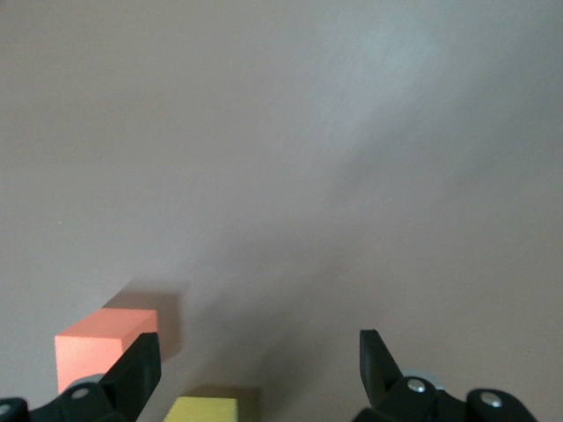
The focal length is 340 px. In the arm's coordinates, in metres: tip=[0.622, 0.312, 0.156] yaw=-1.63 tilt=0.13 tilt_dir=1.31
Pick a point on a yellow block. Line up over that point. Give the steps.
Yellow block: at (188, 409)
Going straight down, the gripper lands at: (291, 260)
Error right in the picture ≈ -0.100 m
Error up in the picture ≈ -0.144 m
Picture right, in the arm's axes = (cos(yaw), sin(yaw)) = (cos(-1.63), sin(-1.63)) = (-0.059, -0.998)
Picture up, in the arm's axes = (-sin(yaw), cos(yaw)) = (0.998, -0.059)
Move = error right × picture right + error up × picture up = -0.100 × (-0.059, -0.998) + (-0.144) × (0.998, -0.059) = (-0.138, 0.108) m
Target = tip + move = (0.622, 0.312) + (-0.138, 0.108) = (0.484, 0.420) m
Distance to move = √((-0.138)² + 0.108²) = 0.175 m
Lined up before the move (within 0.02 m)? 0.175 ≥ 0.02, so no
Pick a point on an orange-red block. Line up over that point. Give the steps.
Orange-red block: at (89, 347)
Going straight down, the gripper lands at: (291, 260)
Error right in the picture ≈ -0.163 m
Error up in the picture ≈ -0.061 m
Picture right, in the arm's axes = (cos(yaw), sin(yaw)) = (cos(-1.63), sin(-1.63)) = (-0.059, -0.998)
Picture up, in the arm's axes = (-sin(yaw), cos(yaw)) = (0.998, -0.059)
Move = error right × picture right + error up × picture up = -0.163 × (-0.059, -0.998) + (-0.061) × (0.998, -0.059) = (-0.051, 0.166) m
Target = tip + move = (0.622, 0.312) + (-0.051, 0.166) = (0.571, 0.478) m
Distance to move = √((-0.051)² + 0.166²) = 0.174 m
Lined up before the move (within 0.02 m)? 0.174 ≥ 0.02, so no
